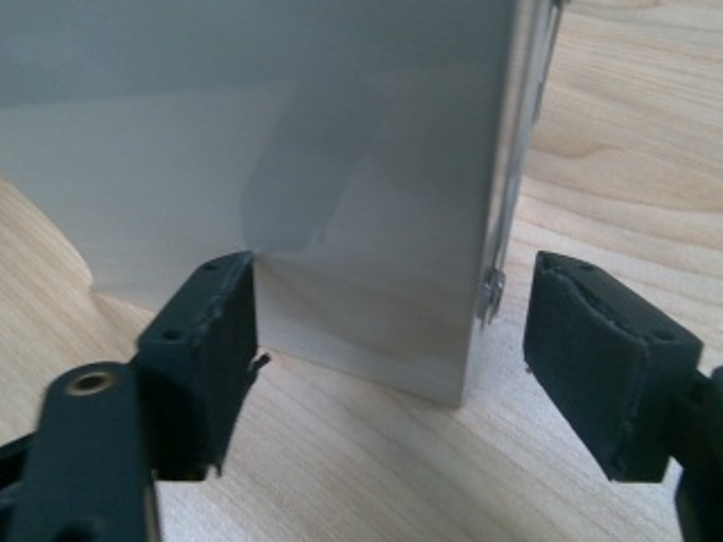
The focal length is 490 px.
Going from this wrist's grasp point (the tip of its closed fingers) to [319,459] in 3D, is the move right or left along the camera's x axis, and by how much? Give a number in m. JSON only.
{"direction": "left", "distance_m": 0.018}

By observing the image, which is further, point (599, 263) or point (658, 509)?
point (599, 263)

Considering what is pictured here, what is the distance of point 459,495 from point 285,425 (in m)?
0.05

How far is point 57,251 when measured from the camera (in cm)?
19.0

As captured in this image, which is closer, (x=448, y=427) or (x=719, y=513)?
(x=719, y=513)

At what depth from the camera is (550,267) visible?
3.66 inches

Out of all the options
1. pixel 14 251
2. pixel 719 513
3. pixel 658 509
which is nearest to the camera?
pixel 719 513

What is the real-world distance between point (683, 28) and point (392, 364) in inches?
7.93

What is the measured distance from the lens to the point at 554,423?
0.439ft

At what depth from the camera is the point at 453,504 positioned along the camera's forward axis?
126 millimetres

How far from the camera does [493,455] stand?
132 mm

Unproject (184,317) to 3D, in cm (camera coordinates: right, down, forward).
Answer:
(-2.7, 0.7, 7.4)

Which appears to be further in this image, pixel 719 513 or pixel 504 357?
pixel 504 357

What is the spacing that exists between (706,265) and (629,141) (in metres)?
0.06

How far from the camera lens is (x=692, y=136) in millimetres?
181

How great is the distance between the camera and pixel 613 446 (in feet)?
0.24

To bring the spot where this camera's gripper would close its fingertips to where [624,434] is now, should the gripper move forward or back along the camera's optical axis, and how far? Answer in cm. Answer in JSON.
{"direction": "back", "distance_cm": 4.0}

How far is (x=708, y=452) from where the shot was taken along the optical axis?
0.208 feet

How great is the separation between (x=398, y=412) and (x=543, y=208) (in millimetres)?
87

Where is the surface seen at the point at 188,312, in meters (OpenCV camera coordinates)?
(-0.027, 0.007, 0.076)

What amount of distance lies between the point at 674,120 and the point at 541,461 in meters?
0.14

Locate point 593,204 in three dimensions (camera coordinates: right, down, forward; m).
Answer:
(0.080, -0.023, 0.170)

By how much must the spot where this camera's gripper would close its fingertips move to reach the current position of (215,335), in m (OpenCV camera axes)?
(-0.029, 0.003, -0.037)

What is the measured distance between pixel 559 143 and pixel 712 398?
0.14m

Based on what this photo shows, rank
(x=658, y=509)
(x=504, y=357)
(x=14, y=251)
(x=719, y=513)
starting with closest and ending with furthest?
(x=719, y=513) → (x=658, y=509) → (x=504, y=357) → (x=14, y=251)

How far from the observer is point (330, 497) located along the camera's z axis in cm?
13.1

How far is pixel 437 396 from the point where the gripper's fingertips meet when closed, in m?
0.04
